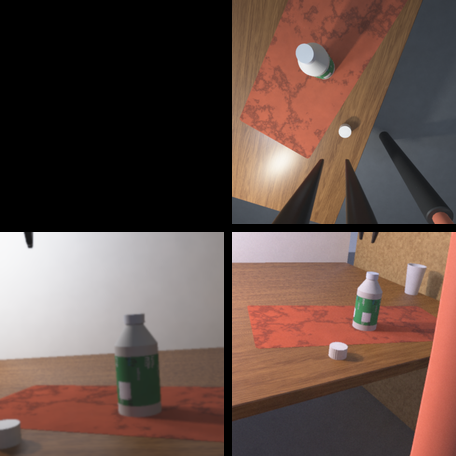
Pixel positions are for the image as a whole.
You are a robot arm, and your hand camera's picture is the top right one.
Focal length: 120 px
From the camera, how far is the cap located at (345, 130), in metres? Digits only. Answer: 0.341
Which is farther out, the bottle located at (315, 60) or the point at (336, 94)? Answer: point at (336, 94)
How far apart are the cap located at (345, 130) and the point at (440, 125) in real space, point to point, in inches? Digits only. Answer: 41.6
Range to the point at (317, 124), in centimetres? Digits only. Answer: 36.5
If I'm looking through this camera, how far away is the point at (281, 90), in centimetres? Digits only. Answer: 34.8
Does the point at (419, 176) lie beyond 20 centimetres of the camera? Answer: Yes.
